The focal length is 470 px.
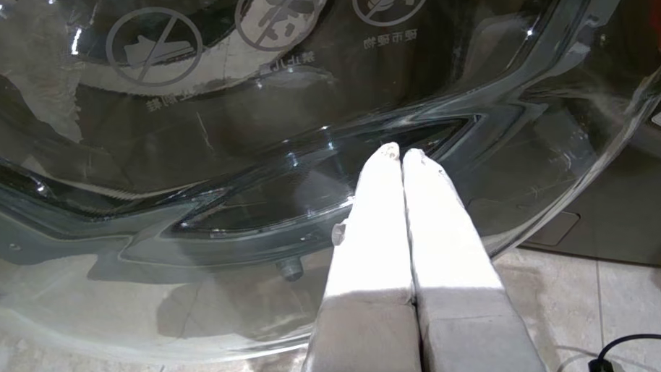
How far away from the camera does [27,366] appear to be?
30.97 inches

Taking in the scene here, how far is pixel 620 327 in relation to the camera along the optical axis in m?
0.708

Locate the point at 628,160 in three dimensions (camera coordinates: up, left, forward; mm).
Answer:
(32, -364, 551)

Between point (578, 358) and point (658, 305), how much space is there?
172mm

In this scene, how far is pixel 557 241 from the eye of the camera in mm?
727

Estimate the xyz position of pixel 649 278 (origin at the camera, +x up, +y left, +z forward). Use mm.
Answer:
(-154, -534, 749)

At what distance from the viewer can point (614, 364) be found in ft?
2.237

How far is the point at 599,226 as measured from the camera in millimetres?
673

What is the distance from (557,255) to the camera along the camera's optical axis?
775mm

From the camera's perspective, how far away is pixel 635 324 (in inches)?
27.95

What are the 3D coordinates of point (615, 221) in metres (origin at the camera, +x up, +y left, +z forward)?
(-0.052, -0.414, 0.655)

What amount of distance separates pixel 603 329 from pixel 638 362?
6.5 cm

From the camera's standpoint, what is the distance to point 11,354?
0.800 m

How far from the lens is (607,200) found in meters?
0.624
